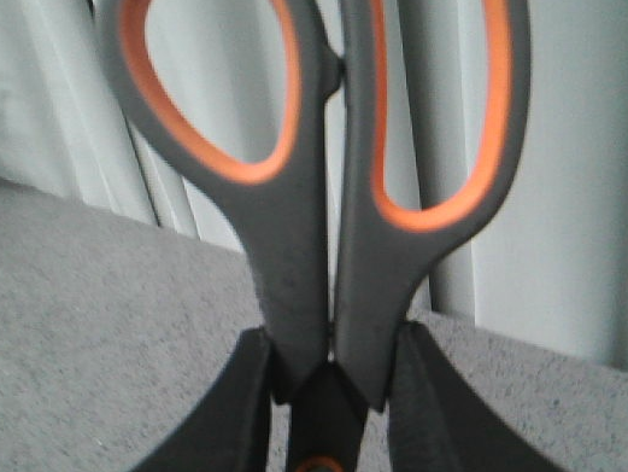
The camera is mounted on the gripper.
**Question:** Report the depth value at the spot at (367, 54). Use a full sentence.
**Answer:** The spot at (367, 54) sits 98 millimetres from the camera.

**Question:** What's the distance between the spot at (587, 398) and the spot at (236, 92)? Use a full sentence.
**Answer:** Measured point to point, the spot at (587, 398) and the spot at (236, 92) are 346 millimetres apart.

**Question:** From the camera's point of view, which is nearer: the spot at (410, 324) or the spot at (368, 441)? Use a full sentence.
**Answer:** Of the spot at (410, 324) and the spot at (368, 441), the camera is closer to the spot at (410, 324).

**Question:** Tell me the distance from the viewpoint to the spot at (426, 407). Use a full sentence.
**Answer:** Relative to the camera, the spot at (426, 407) sits at a depth of 84 millimetres.

